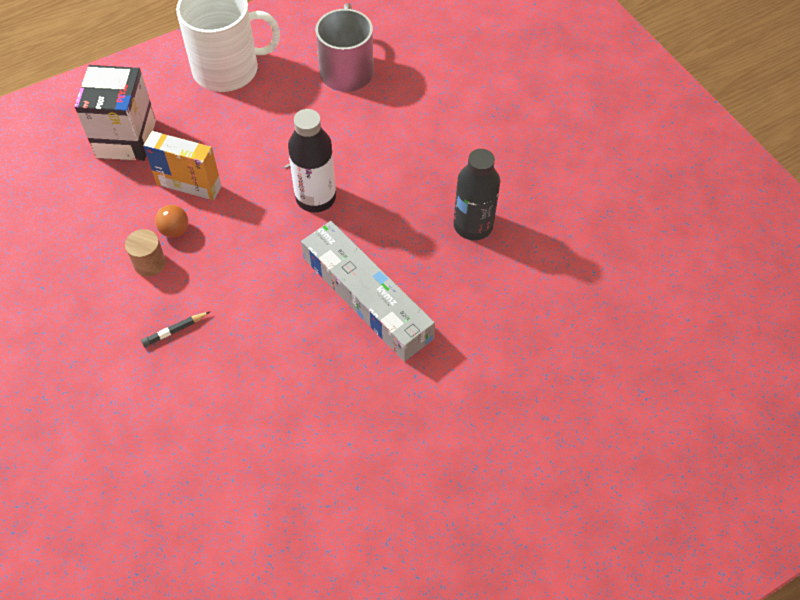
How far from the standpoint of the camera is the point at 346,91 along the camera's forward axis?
129.7 cm

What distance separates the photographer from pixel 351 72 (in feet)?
4.158

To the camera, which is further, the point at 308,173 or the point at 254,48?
the point at 254,48

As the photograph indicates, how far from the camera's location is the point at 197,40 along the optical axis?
122.0 centimetres

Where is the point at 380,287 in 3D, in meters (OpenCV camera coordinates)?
(-0.022, -0.014, 1.089)

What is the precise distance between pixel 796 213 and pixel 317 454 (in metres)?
0.671

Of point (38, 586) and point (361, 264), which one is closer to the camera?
point (38, 586)

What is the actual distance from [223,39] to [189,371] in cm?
43.8

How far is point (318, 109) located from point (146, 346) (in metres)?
0.406

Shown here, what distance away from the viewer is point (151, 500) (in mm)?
999

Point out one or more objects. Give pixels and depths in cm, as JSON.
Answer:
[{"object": "mug", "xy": [348, 61], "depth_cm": 124.9}]

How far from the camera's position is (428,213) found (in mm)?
1192

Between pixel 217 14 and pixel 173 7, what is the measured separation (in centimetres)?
119.0

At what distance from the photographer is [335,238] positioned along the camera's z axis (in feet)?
3.688

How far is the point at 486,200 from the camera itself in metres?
1.104

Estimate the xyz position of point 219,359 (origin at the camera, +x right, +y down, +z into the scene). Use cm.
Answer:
(-20.6, 6.8, 108.5)

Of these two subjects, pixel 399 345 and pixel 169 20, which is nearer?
pixel 399 345

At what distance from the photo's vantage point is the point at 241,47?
4.091 feet
